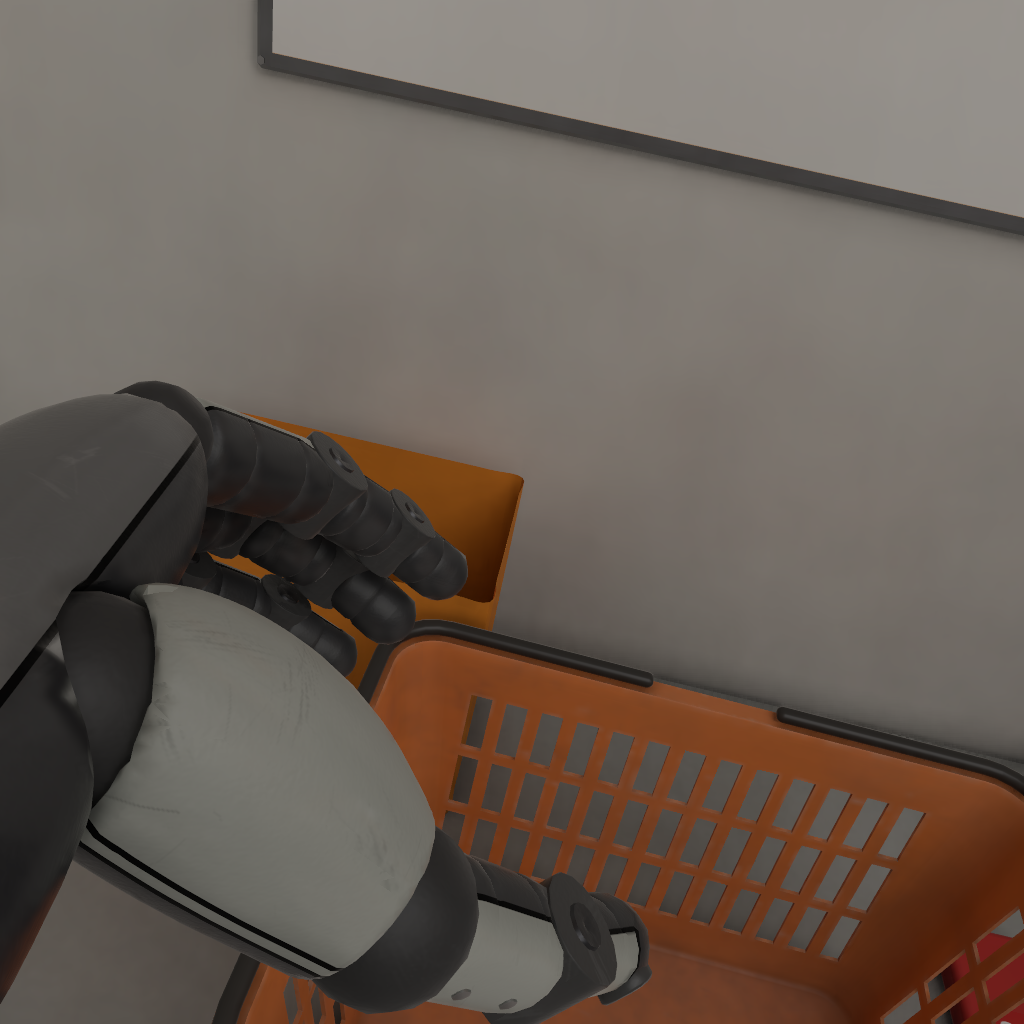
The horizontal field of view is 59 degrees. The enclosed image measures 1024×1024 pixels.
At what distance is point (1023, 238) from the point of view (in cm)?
62.6

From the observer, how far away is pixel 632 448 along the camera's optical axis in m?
0.769

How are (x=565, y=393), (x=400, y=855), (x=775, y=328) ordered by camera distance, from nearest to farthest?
(x=400, y=855)
(x=775, y=328)
(x=565, y=393)

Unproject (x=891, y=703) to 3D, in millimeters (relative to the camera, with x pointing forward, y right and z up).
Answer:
(889, 374, -189)

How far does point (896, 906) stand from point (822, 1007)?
10.9cm

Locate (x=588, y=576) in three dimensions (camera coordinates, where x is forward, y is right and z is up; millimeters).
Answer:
(855, 72, -61)

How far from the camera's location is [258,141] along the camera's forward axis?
2.192 ft

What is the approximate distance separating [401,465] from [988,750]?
0.654 meters

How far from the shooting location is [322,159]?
2.193ft

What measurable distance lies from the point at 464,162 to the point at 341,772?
638 mm

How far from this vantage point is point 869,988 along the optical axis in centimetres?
64.5

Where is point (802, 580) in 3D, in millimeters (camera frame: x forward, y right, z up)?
(821, 264, -62)

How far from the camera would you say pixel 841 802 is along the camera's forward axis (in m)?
0.824

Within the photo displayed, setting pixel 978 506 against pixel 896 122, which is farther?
pixel 978 506

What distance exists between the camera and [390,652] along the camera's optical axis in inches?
21.87

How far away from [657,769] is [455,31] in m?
0.618

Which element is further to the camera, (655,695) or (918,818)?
(918,818)

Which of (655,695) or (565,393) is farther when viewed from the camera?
(565,393)

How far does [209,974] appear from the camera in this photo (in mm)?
613

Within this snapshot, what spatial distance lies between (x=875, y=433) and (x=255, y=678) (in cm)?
72.7

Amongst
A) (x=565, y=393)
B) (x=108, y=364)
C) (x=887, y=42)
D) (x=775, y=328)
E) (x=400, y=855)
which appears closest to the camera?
(x=400, y=855)

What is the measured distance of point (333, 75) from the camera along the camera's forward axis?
0.626 m

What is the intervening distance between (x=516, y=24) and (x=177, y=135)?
0.269 meters
